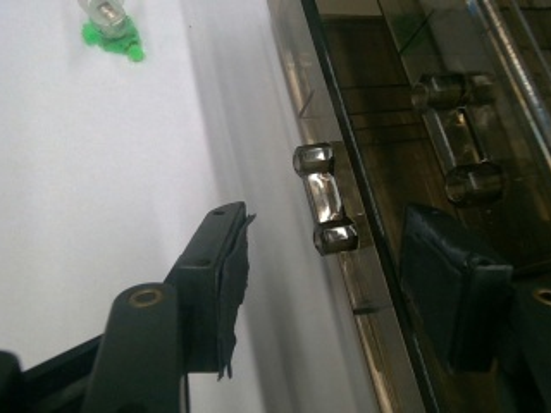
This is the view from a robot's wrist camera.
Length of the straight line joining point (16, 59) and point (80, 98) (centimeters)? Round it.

3

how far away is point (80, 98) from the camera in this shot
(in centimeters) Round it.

16

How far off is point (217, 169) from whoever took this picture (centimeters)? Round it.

17

